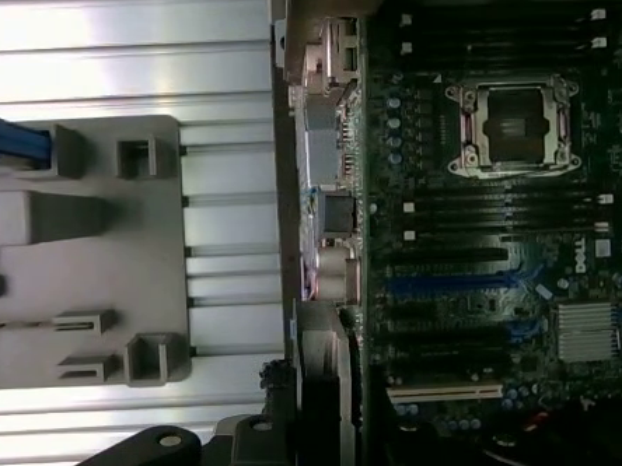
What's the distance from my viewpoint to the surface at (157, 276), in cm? It's 42.6 centimeters away.
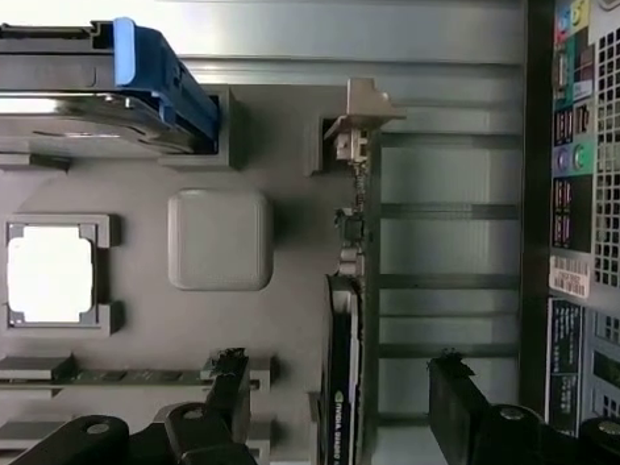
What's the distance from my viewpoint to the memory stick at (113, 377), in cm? It's 27.0 centimeters away.
